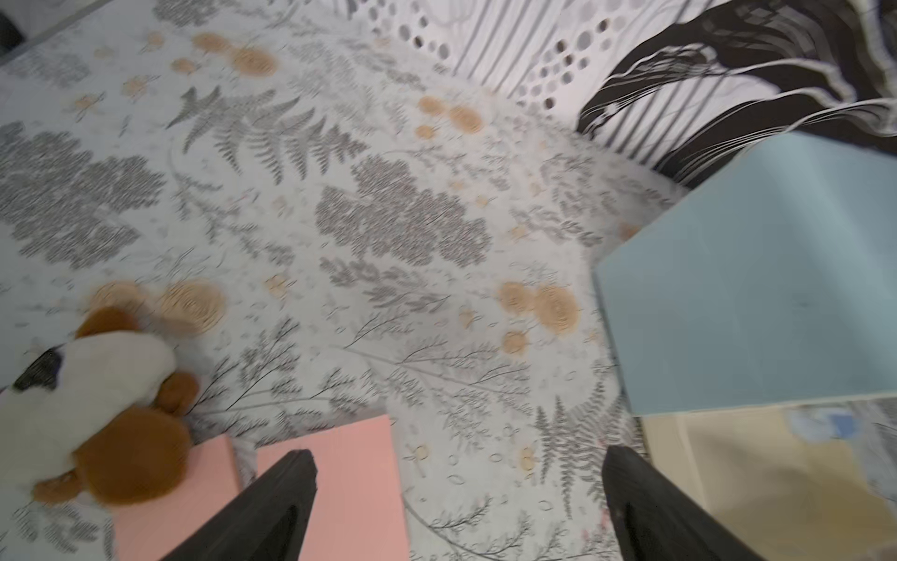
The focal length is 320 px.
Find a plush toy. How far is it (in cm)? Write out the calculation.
Location: (95, 407)
Endpoints: (95, 497), (102, 309)
Size in the image = √((102 − 95)² + (497 − 309)²) = 188 px
True size ≈ 9.6 cm
Depth = focal length × true size / size in the image = 320 × 9.6 / 188 = 16.3 cm
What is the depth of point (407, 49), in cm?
37.6
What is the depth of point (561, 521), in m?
0.220
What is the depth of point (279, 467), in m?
0.082
